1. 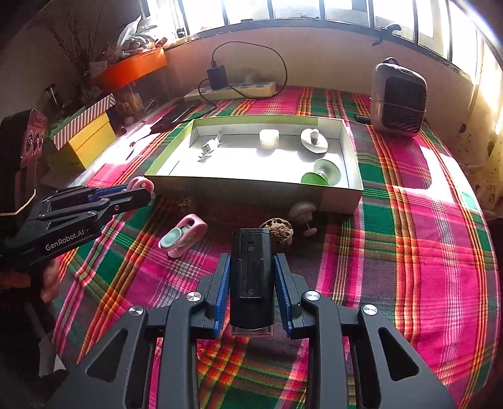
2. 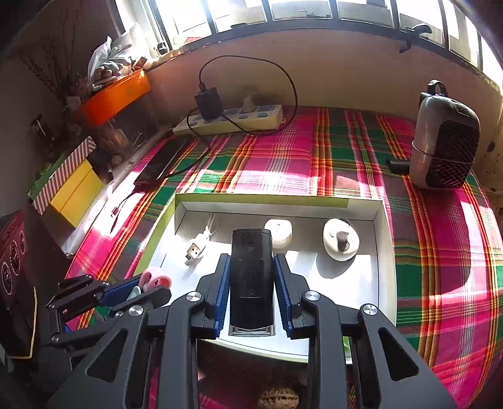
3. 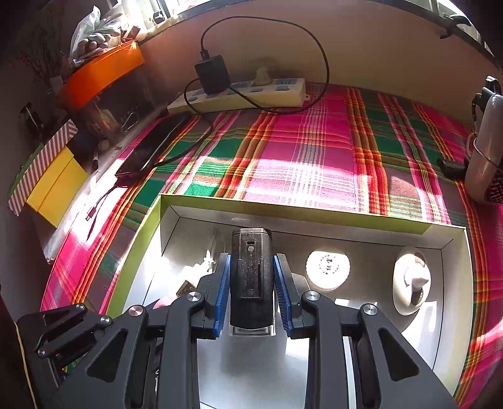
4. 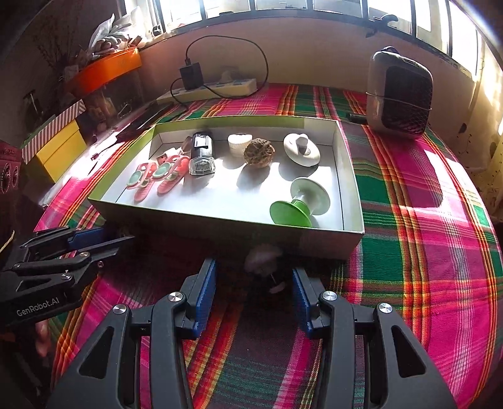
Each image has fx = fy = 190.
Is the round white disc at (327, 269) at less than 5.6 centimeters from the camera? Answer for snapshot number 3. Nope.
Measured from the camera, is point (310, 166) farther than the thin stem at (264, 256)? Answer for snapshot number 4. Yep.
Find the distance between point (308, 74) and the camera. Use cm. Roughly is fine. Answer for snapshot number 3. Approximately 29 centimeters.
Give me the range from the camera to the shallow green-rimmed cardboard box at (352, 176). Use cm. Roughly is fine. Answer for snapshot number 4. Approximately 13 centimeters.
